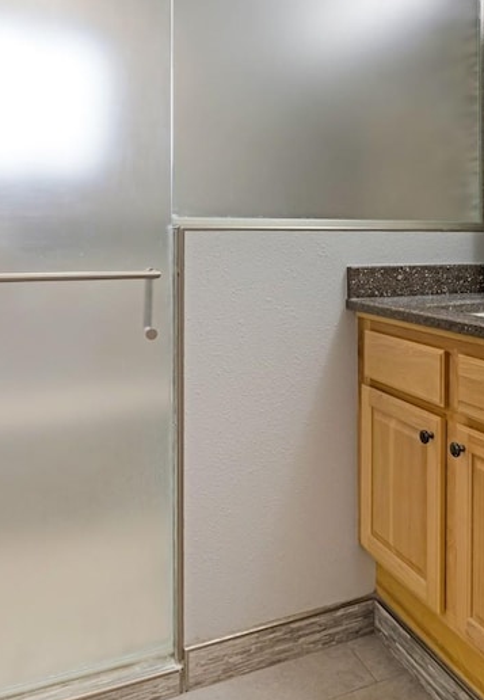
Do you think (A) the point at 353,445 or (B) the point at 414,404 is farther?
(A) the point at 353,445

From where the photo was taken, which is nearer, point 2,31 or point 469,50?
point 2,31

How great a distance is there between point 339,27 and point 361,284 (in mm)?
743

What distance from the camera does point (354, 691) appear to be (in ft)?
5.75

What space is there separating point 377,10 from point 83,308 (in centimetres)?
120

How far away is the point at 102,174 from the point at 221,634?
4.06ft

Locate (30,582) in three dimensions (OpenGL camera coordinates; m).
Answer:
(-0.49, -0.54, -1.67)

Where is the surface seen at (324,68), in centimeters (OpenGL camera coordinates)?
(23, 80, -174)

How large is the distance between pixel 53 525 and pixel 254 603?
59cm

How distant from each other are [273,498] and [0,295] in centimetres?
89

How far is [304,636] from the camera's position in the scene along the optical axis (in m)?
1.91

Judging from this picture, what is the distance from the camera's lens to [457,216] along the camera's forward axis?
1.98 m

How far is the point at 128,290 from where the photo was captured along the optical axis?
5.36ft

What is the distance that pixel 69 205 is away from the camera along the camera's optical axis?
156cm

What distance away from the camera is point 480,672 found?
1.52m

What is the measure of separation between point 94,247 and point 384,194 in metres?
0.86

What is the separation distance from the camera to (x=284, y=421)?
6.01 ft

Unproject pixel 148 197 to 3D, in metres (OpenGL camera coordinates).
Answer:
(-0.23, 0.39, -1.62)

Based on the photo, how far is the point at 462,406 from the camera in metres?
1.42

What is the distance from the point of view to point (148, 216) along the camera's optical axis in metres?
1.62
